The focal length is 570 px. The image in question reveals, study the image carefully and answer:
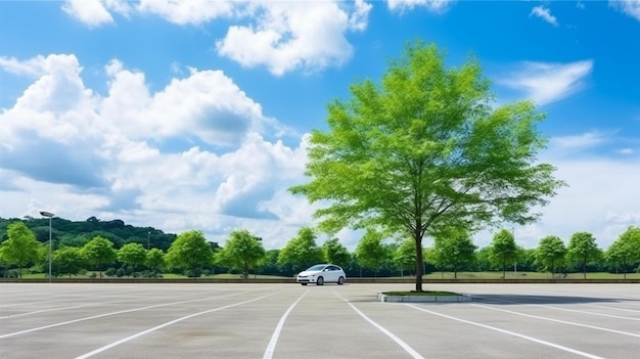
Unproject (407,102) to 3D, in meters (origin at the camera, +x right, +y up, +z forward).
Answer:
(3.60, 3.15, 23.56)

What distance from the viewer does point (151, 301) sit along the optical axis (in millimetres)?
21812

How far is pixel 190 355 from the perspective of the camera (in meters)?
8.19

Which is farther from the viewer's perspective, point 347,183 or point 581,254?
point 581,254

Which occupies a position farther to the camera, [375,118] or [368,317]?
[375,118]

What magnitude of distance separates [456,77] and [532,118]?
377 centimetres

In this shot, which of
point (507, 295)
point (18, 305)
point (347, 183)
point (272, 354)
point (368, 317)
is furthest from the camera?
point (507, 295)

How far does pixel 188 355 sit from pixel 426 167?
1669 centimetres

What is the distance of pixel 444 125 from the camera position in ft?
78.1

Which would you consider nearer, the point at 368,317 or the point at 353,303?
the point at 368,317

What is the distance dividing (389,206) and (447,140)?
145 inches

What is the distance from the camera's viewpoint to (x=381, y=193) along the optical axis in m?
22.8

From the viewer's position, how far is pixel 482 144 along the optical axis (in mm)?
23562

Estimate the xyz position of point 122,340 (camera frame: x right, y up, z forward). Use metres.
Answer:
(-3.37, -2.74, 9.77)

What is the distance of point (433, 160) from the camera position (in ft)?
77.4

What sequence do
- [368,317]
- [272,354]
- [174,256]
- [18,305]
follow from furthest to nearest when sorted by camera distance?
[174,256], [18,305], [368,317], [272,354]

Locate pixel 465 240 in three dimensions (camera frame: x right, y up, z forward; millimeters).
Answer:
(18297, -7704, 71938)

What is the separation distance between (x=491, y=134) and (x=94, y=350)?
1891cm

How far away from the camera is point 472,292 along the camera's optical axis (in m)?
32.8

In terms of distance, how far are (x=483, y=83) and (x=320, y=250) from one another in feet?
153

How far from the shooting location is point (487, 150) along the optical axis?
925 inches

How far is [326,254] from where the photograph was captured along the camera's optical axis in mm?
69062

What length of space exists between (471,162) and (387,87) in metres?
4.75
